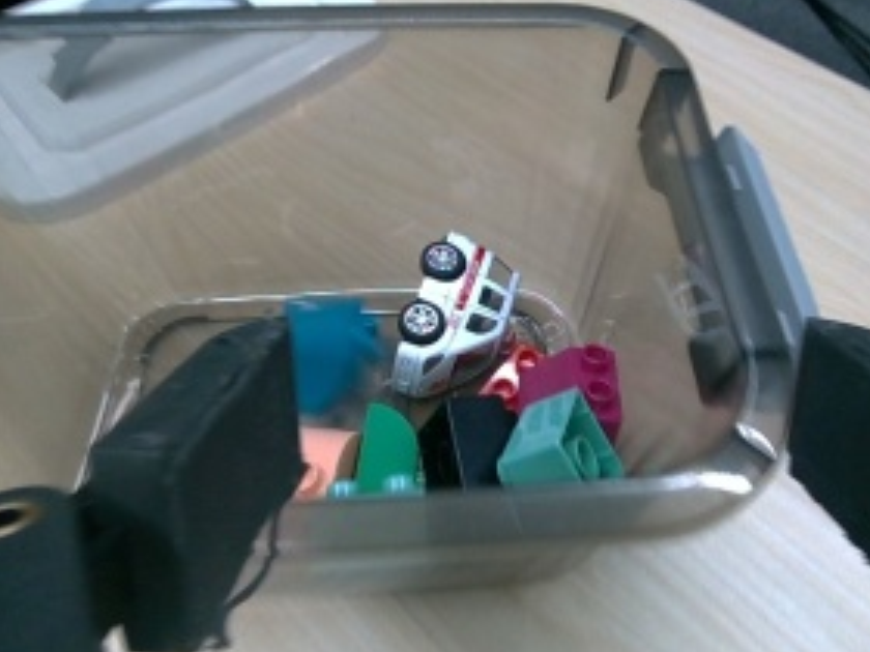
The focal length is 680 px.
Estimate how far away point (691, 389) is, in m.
0.167
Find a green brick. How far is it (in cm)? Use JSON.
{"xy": [557, 448], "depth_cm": 17.9}
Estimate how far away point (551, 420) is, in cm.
18.9
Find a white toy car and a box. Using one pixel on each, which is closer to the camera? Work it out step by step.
White toy car: at (455, 312), depth ≈ 24.7 cm
Box: at (666, 156), depth ≈ 18.6 cm
Compare the depths: 18.6 < 24.7
Closer: box
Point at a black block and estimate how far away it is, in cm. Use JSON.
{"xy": [473, 439], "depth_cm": 20.2}
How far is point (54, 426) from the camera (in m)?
0.270
